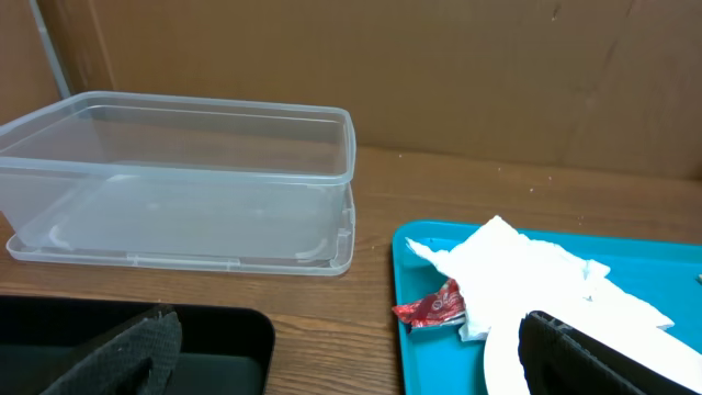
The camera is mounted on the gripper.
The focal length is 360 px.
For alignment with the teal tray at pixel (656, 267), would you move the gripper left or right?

Right.

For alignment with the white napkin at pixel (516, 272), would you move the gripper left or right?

Right.

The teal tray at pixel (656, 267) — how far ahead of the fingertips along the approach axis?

About 9.7 inches.

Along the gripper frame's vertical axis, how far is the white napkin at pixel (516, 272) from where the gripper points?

5.4 inches down.

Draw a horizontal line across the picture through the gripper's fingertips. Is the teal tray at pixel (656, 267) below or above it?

Above.

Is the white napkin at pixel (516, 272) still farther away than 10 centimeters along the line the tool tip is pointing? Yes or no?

Yes.

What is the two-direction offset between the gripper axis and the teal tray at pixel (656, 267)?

13.2 inches right; 6.6 inches down.

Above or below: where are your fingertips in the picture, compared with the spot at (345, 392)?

Above.

